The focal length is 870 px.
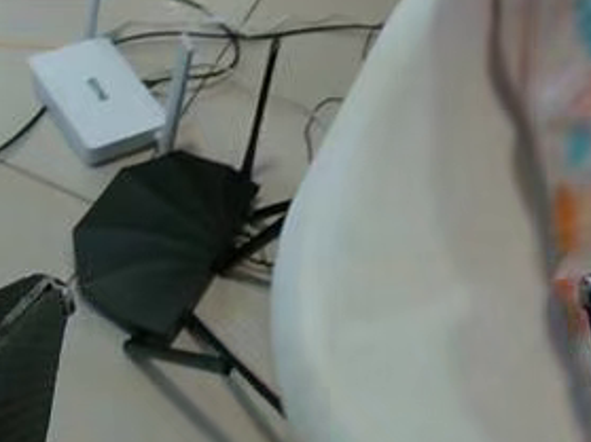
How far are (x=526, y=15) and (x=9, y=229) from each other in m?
0.559

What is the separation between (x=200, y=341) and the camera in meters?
0.827

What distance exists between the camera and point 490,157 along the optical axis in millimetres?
477

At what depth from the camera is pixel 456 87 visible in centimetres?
48.7

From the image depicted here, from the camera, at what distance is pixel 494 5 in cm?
50.9

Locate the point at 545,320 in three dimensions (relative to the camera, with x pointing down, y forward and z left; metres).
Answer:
(0.050, 0.434, -0.124)

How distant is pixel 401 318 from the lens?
0.419m

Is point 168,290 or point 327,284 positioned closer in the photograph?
point 327,284

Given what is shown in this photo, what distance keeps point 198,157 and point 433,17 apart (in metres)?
0.466

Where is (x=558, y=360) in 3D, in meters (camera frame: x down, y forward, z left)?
(0.068, 0.424, -0.127)

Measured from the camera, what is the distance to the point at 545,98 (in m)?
0.458

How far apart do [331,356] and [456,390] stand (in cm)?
6.1

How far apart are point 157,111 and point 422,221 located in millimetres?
544

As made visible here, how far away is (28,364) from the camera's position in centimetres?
9.6

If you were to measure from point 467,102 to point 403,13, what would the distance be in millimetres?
67

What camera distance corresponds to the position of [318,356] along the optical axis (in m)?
0.401

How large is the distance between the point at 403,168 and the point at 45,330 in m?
0.364

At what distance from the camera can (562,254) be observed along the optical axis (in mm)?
437

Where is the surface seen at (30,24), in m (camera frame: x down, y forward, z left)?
(-0.233, 1.013, 0.314)
